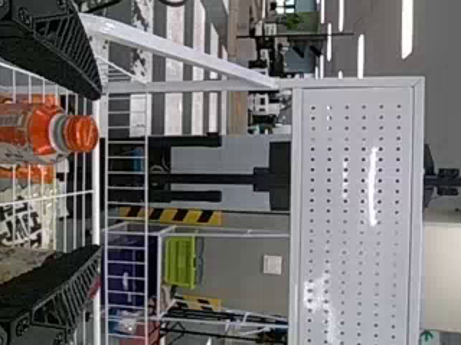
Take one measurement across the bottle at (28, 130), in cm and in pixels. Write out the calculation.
Physical span ≈ 5.8 cm
Edge pixels: (27, 103), (31, 162)
Apparent span = sqrt((31 - 27)^2 + (162 - 103)^2) = 59 px
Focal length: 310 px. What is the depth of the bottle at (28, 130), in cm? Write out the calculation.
Depth = focal length * physical span / apparent span = 310 * 5.8 / 59 = 30.5 cm
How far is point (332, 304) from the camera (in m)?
0.481
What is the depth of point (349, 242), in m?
0.474
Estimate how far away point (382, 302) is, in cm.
46.9
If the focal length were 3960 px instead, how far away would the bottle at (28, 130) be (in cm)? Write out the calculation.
Depth = focal length * physical span / apparent span = 3960 * 5.8 / 59 = 389.3 cm
